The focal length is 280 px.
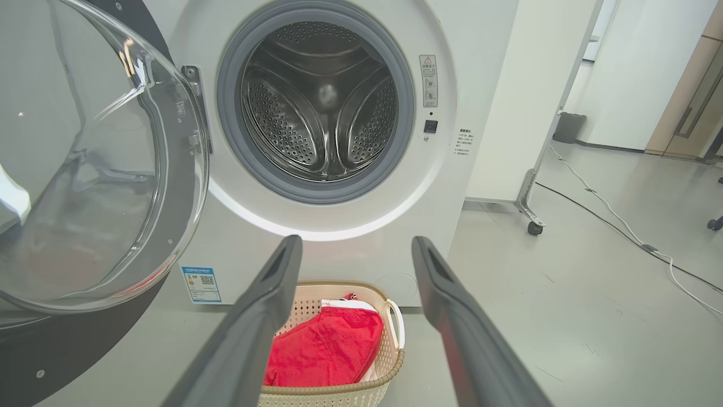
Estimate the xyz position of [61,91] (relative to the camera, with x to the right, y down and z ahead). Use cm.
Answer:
(-20.5, -8.7, 17.5)

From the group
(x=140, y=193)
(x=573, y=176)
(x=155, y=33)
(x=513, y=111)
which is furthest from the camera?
(x=573, y=176)

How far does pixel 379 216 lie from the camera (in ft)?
1.810

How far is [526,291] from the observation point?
2.691 ft

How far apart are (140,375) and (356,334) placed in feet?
1.350

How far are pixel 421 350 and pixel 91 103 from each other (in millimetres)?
653

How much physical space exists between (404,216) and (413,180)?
7.3 cm

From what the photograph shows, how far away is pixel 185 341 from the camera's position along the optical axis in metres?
0.570

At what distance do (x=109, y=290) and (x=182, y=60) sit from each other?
1.179ft

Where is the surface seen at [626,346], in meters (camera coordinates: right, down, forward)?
(0.664, 0.321, 0.666)

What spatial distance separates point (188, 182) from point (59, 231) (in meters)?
0.133

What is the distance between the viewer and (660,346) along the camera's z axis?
674mm

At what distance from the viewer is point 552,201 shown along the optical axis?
4.845ft

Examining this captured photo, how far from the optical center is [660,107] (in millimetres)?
2640

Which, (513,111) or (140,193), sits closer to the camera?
(140,193)

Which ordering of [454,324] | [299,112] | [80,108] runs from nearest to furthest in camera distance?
[454,324], [80,108], [299,112]

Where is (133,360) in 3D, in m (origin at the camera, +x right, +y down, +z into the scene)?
(-0.447, 0.277, 0.520)

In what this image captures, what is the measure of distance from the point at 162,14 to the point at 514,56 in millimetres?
990

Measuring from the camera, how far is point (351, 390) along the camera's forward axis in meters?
0.385

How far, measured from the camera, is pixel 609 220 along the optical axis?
132.8cm

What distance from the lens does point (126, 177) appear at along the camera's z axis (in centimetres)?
23.2

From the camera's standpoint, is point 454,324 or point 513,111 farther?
point 513,111
